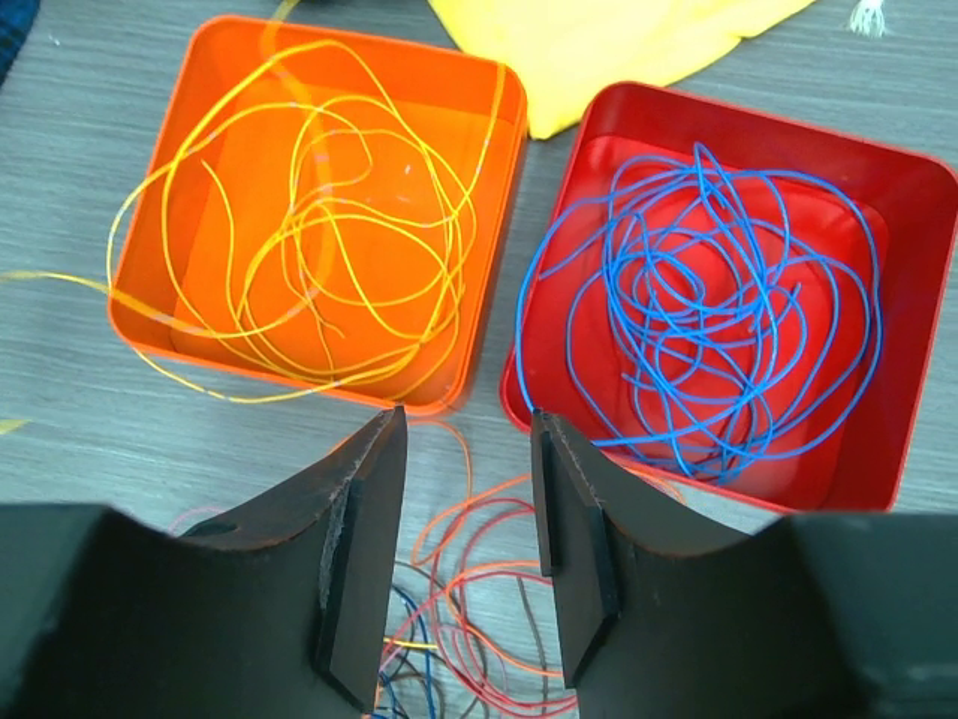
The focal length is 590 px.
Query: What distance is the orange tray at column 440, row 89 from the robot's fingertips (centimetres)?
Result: About 25.0 cm from the orange tray at column 440, row 89.
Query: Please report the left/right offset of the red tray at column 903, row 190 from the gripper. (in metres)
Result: My estimate is 0.222 m to the right.
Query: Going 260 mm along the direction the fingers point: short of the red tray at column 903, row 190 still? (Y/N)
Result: N
